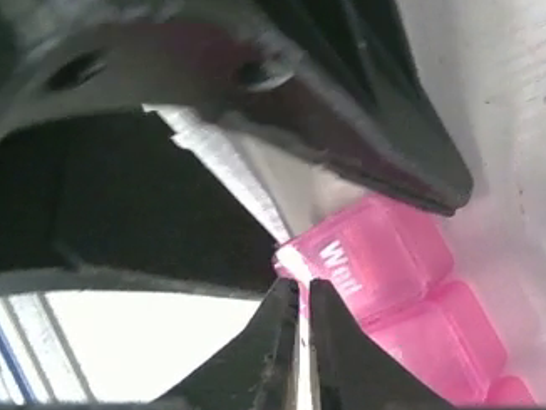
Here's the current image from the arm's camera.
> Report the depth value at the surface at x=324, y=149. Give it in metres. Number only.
0.125
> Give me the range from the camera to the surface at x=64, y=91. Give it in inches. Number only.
3.1
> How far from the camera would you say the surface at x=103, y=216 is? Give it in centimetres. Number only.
15.6
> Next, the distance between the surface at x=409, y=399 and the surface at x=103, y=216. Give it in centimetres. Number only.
9.7
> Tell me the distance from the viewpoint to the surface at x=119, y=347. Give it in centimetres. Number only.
26.6
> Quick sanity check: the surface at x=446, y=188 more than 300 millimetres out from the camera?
no
